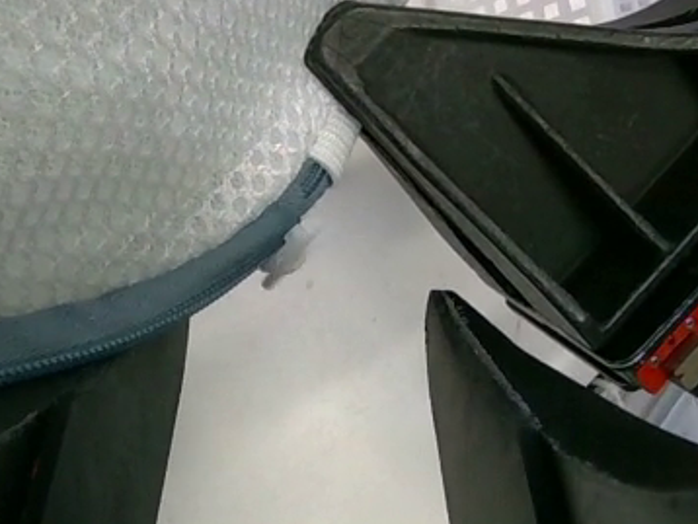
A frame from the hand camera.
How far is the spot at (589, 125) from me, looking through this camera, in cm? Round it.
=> approx. 15 cm
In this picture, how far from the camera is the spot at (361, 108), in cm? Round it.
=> approx. 13 cm
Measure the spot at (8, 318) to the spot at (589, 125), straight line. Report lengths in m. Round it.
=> approx. 0.11 m
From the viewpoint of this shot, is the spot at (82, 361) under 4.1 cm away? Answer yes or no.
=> no
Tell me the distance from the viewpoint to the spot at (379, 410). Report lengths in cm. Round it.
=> approx. 34 cm
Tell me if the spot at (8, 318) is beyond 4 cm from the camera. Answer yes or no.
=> yes
